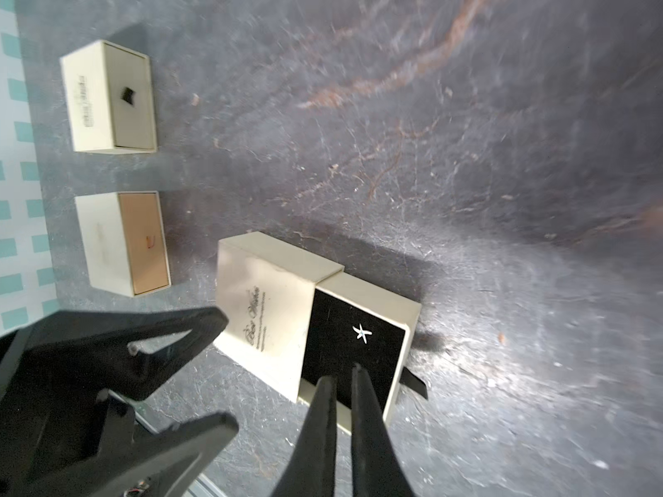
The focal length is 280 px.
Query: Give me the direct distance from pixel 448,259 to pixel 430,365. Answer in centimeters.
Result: 6.2
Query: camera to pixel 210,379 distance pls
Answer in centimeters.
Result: 29.0
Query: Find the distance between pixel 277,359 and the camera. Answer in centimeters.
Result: 18.1
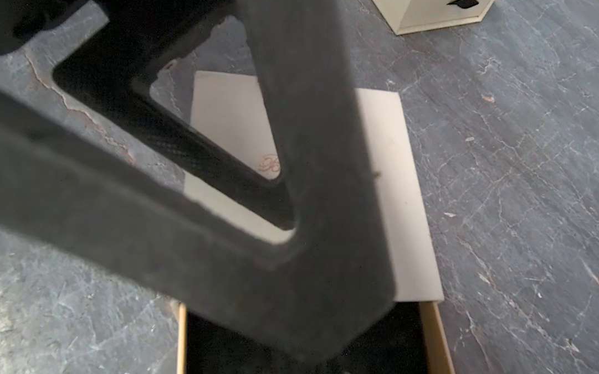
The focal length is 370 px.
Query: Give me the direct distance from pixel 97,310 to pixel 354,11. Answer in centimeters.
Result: 22.4
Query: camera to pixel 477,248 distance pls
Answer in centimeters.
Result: 18.4
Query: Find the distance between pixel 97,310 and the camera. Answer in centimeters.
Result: 14.0
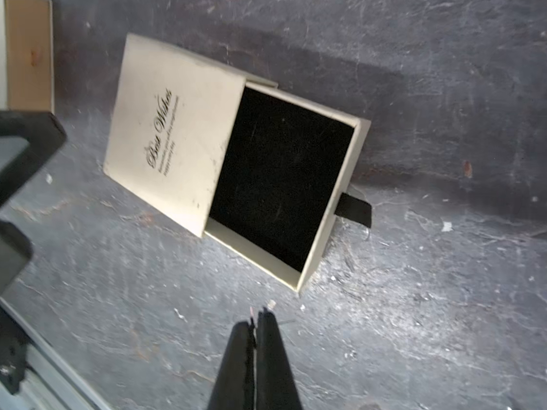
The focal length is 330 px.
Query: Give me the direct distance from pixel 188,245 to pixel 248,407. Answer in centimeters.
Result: 15.8
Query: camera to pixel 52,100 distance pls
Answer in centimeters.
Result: 25.4
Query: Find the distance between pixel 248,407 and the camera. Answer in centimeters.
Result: 7.1
